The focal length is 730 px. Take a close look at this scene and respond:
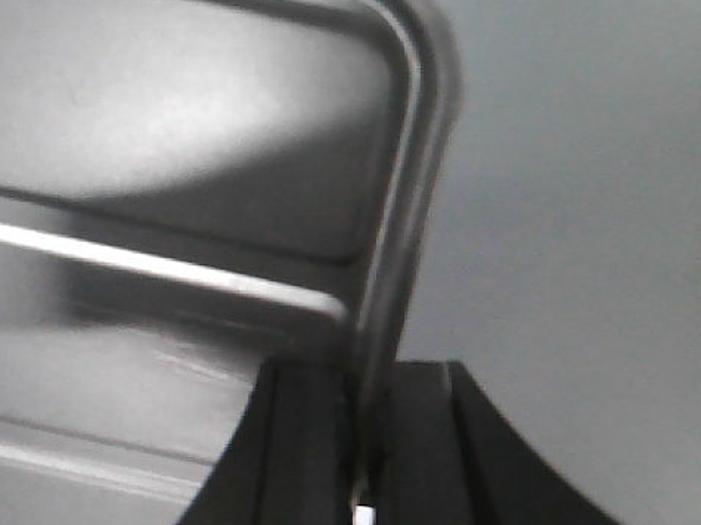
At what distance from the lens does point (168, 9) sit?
4.26 inches

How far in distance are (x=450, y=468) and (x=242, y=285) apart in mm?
48

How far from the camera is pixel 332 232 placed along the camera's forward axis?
4.67 inches

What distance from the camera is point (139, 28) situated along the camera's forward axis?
0.110 m

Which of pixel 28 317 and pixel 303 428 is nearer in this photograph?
pixel 303 428

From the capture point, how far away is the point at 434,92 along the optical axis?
10.2 centimetres

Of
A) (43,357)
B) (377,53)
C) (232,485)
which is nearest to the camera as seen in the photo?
(232,485)

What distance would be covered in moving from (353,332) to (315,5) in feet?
0.166

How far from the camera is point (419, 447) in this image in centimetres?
9.2

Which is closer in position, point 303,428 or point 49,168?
point 303,428

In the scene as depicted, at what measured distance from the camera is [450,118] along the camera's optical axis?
10.3 cm

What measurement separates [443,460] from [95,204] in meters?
0.071

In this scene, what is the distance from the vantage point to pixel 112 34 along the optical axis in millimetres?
111

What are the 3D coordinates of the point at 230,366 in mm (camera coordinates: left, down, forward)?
(21, 18, 127)

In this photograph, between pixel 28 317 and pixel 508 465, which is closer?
pixel 508 465

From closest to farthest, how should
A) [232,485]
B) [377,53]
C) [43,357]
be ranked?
[232,485] → [377,53] → [43,357]

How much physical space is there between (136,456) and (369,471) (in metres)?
0.059

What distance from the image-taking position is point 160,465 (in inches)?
5.65

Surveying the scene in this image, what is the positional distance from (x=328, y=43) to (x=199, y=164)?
2.9cm

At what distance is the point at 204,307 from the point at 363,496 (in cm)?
4.1

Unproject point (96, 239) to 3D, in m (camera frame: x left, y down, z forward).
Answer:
(0.042, -0.004, 0.121)

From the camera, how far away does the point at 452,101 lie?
0.333ft

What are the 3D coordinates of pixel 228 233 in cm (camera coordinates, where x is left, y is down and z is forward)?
(2.0, -0.5, 12.0)
